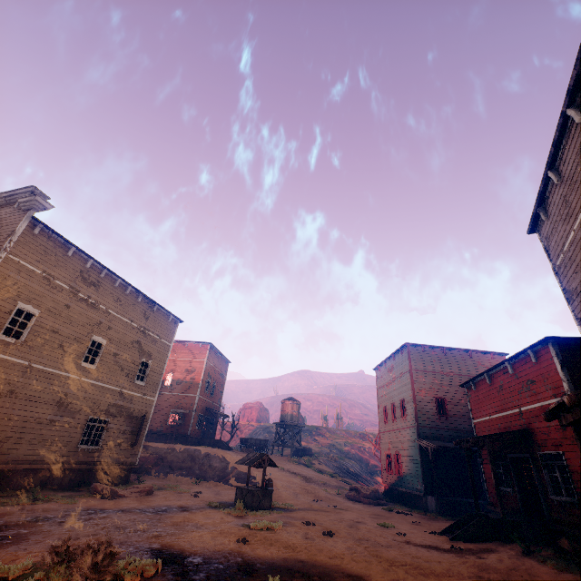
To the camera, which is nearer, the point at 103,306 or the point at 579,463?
the point at 579,463

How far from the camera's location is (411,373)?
22.5 m

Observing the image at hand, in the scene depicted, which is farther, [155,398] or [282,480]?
[282,480]

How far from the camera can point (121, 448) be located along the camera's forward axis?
694 inches

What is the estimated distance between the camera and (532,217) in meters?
11.2

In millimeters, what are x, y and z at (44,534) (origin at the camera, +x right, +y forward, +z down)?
(-6591, 7797, 6542)

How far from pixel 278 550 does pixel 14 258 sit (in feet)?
51.4

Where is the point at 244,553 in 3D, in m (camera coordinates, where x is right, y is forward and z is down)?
(-1.21, 7.64, 6.91)

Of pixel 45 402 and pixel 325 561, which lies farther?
pixel 45 402

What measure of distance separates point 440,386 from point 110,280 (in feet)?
79.5

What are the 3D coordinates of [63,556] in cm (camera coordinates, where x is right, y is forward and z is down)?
(-429, 548, 503)

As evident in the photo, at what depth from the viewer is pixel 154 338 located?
20.9 m

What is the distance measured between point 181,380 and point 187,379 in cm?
75

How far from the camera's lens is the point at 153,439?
101 ft

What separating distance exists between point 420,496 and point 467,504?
3154 millimetres

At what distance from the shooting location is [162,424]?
3142 centimetres

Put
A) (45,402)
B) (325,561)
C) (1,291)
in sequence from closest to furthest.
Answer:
(325,561)
(1,291)
(45,402)

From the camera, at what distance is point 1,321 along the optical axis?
12438mm

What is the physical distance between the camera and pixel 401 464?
880 inches

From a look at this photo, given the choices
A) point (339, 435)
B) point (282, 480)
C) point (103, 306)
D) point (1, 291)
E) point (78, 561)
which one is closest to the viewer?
point (78, 561)

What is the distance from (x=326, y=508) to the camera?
52.9 feet

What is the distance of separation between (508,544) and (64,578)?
13.5m

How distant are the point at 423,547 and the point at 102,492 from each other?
44.6 ft
